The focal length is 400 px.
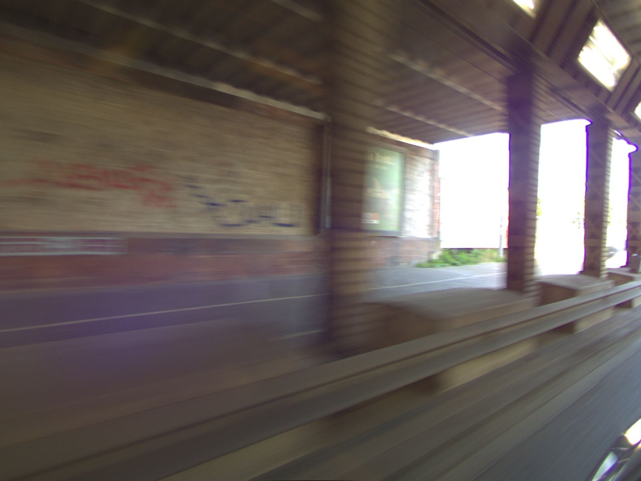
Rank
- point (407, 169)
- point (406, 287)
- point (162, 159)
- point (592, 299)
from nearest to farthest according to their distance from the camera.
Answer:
point (592, 299)
point (162, 159)
point (406, 287)
point (407, 169)

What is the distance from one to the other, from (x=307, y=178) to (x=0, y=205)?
21.8ft

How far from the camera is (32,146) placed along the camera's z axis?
679 cm

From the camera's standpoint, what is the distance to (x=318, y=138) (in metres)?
3.24

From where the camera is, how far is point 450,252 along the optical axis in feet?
52.1

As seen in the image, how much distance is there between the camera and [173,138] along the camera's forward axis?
8.39 m

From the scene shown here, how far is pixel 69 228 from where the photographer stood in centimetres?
719

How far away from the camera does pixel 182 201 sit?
858 centimetres

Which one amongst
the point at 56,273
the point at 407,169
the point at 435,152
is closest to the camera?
the point at 56,273

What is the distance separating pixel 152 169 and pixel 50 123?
1860 millimetres

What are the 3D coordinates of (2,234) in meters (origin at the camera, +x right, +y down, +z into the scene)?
(-5.24, -0.09, 6.46)

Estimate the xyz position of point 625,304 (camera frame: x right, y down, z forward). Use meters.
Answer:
(6.09, 1.22, 8.07)

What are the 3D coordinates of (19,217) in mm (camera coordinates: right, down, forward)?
(-5153, -380, 6723)

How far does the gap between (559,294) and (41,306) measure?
7548 millimetres

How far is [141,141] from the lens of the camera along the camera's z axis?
314 inches

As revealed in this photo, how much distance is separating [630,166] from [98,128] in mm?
12259

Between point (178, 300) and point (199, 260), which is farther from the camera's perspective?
point (199, 260)

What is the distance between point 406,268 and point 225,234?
6205 millimetres

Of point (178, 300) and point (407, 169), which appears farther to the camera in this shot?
point (407, 169)

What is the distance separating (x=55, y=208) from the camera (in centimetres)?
706

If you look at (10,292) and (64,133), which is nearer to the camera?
(10,292)

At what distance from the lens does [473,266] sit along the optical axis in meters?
14.3

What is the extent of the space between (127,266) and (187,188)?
2026mm
